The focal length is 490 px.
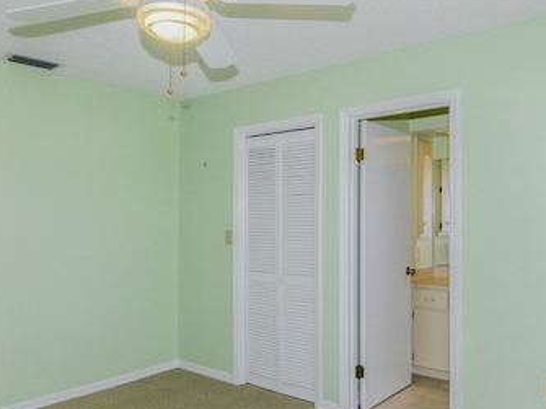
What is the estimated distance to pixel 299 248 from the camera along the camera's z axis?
143 inches

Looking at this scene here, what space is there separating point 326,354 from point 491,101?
6.47 feet

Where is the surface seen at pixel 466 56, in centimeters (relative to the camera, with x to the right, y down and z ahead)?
(111, -84, 271)

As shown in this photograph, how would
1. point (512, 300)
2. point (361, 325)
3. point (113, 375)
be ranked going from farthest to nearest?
1. point (113, 375)
2. point (361, 325)
3. point (512, 300)

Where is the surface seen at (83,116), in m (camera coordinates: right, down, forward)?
(-1.40, -0.66, 3.92)

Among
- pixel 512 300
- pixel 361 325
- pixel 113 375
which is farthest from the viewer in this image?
pixel 113 375

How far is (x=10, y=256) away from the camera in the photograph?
3.56 meters

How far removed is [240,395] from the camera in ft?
12.1

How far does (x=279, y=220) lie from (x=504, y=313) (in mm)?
1779

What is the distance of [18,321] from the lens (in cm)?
357

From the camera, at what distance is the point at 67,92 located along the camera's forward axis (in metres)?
3.84

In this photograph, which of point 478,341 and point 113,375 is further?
point 113,375

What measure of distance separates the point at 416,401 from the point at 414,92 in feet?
7.22

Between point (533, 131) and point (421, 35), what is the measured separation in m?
0.84

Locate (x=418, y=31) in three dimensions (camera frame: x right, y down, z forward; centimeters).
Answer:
(83, -97, 271)

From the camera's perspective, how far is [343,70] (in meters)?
3.32

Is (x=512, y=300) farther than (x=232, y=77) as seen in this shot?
No

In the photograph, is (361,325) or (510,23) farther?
(361,325)

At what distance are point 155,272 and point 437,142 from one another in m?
2.86

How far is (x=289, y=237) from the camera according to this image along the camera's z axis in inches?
145

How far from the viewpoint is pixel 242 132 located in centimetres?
398

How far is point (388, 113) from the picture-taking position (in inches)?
121

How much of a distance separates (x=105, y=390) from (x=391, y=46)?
3283mm
